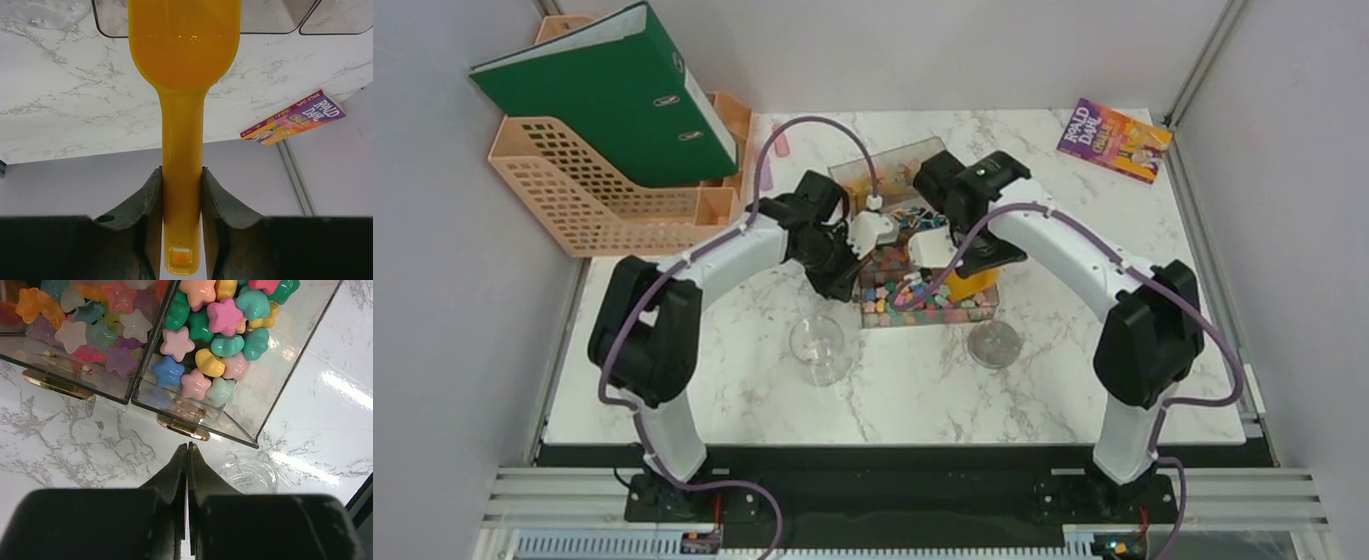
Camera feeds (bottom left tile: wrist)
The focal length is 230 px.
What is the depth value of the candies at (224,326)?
Approximately 14.6 centimetres.

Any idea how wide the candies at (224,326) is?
2.2 centimetres wide.

